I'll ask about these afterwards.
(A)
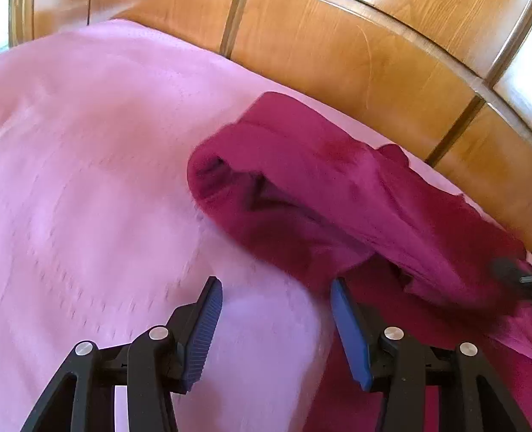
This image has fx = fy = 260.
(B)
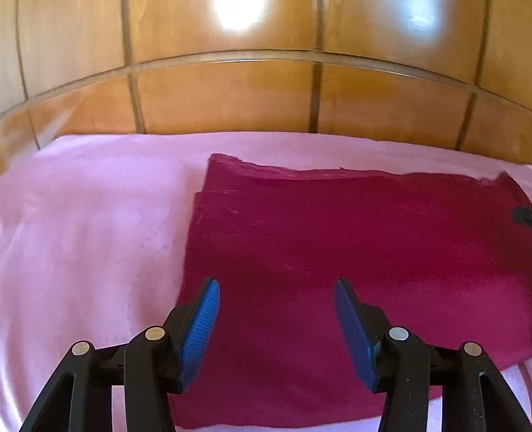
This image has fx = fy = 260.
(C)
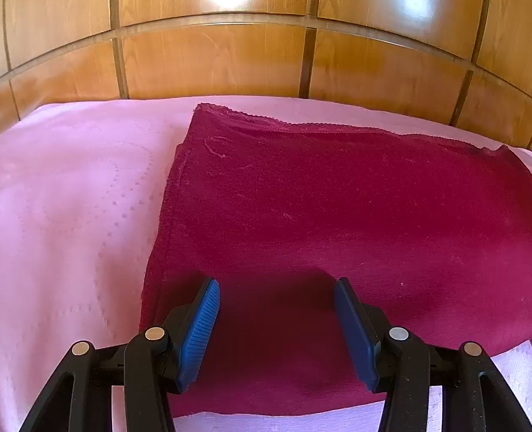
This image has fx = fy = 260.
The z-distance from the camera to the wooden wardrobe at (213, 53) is 41.6 cm.
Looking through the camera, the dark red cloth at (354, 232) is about 14.7 cm away.
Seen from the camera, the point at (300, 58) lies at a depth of 42.7 cm.
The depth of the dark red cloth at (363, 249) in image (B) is 20.3 cm.
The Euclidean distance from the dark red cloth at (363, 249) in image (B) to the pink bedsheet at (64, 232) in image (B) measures 32.3 cm.
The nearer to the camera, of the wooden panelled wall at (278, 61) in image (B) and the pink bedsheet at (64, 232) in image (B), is the pink bedsheet.
